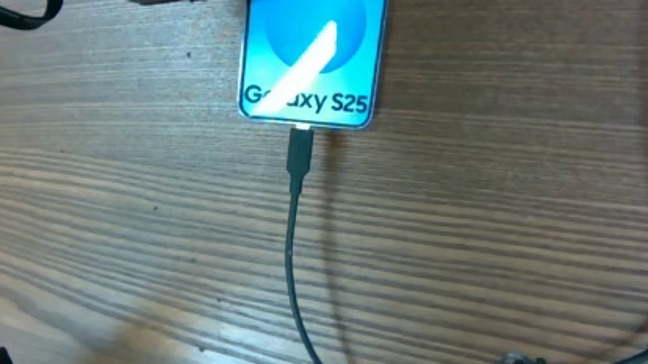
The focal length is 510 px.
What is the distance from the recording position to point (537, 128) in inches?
9.90

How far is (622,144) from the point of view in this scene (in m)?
0.243

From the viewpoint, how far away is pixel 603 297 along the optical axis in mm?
252

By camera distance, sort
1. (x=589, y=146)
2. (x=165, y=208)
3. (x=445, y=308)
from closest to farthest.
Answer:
(x=589, y=146) → (x=445, y=308) → (x=165, y=208)

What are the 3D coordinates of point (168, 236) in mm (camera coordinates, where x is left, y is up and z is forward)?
(103, -36, 324)

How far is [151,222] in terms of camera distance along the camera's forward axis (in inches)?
12.87

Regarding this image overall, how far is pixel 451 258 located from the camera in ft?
0.888

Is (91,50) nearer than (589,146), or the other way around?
(589,146)

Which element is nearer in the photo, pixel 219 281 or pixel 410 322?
pixel 410 322

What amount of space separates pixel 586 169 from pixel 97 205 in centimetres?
29.3

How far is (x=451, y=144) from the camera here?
10.38 inches

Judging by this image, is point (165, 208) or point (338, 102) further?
point (165, 208)

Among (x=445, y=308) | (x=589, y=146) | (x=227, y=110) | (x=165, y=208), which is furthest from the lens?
(x=165, y=208)

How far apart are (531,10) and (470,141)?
6.4cm

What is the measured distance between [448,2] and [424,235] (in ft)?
0.381

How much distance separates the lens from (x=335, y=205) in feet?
0.940

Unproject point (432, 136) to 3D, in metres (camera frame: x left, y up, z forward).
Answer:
(-0.054, 0.023, 0.266)

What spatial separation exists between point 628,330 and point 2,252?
418 mm

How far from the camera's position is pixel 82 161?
0.339 meters

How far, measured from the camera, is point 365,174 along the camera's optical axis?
0.279 m

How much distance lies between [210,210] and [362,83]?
12.2 cm

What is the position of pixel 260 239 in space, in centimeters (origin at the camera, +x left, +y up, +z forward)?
(3.9, -3.5, 30.4)

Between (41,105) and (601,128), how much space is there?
0.343m
